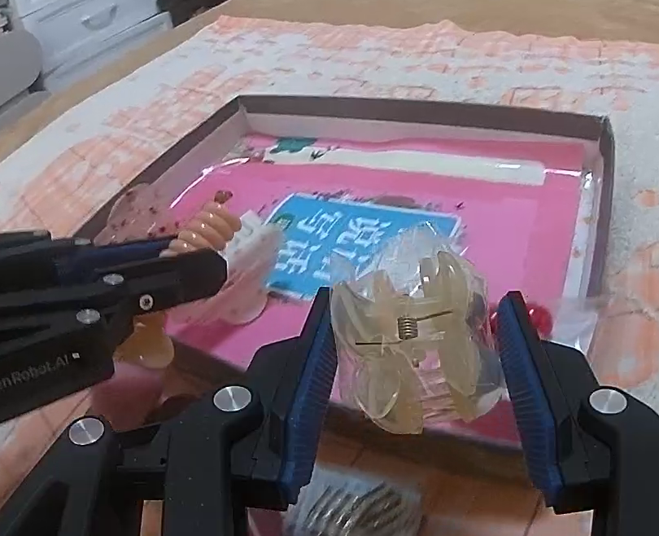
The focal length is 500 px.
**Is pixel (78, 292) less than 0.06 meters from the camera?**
No.

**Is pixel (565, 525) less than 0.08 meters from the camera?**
No.

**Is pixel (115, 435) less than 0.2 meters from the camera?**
Yes.

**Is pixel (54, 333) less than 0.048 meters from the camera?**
No.

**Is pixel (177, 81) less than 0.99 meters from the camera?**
Yes.

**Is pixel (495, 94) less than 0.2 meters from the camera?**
No.

